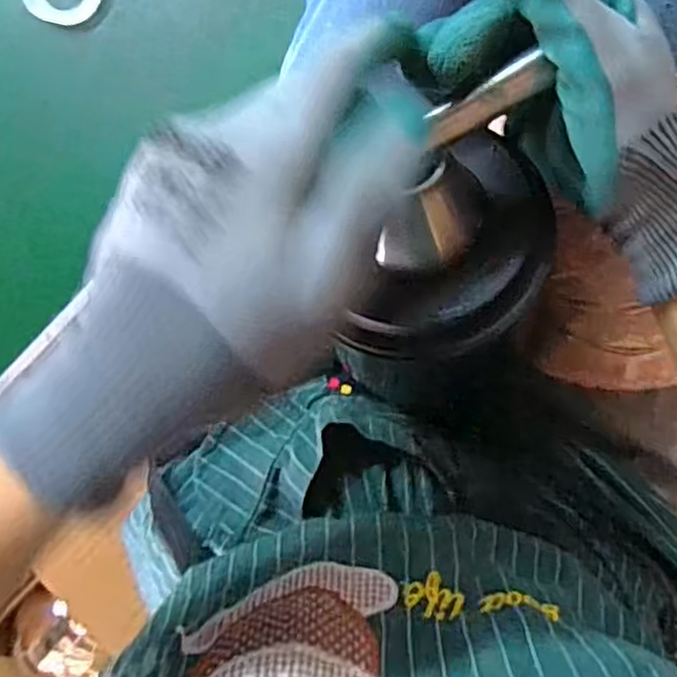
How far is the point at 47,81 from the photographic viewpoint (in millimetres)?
507

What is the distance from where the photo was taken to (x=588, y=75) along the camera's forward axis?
9.26 inches

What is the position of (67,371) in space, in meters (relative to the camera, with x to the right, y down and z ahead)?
(-0.078, 0.005, 0.215)

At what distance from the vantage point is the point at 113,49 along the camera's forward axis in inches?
19.41

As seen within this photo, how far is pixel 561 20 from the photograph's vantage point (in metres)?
0.231

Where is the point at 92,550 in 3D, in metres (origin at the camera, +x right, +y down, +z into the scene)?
(-0.216, 0.173, 0.695)

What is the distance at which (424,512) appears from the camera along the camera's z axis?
0.391 meters

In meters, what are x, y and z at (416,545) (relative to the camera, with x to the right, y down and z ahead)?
(0.044, 0.100, 0.389)

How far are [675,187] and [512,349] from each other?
15.8cm

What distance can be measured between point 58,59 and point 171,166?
0.366 m

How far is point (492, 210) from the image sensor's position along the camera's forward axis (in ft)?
0.969

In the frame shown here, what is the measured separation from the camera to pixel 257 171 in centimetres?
19.6

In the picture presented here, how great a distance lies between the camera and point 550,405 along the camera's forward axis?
1.328ft

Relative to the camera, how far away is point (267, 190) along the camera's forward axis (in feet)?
0.642
